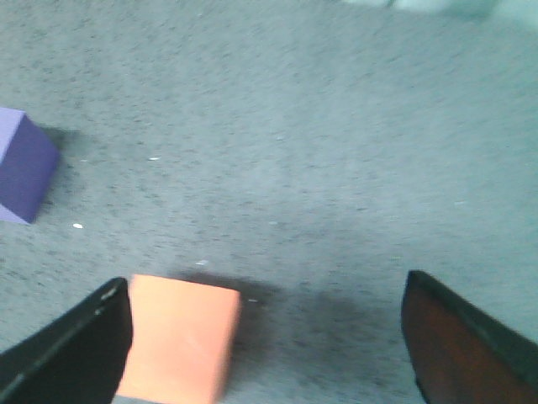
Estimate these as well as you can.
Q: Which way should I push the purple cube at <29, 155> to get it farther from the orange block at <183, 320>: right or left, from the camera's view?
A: left
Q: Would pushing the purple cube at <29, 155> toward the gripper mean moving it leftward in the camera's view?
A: no
